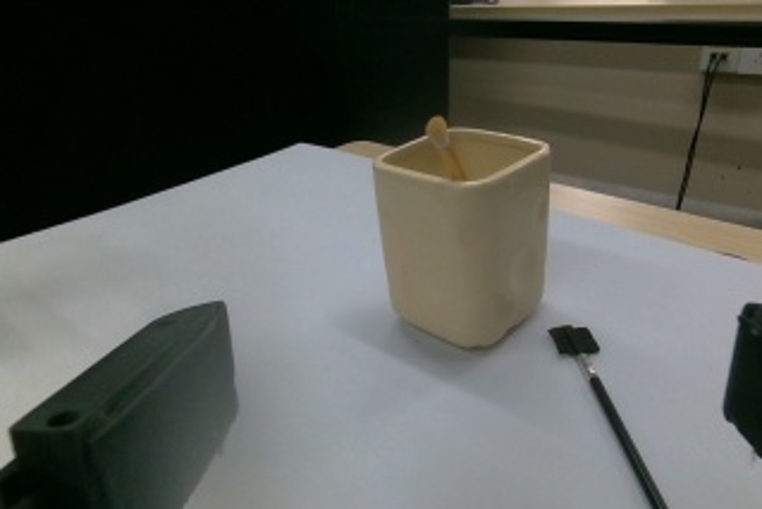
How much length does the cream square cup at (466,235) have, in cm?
About 13.7 centimetres
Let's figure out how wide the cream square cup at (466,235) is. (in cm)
About 9.7 centimetres
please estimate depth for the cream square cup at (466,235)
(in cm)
About 27.0 centimetres
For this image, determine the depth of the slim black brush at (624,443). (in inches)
About 9.8 inches
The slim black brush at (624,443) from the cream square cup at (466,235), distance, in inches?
About 5.0 inches
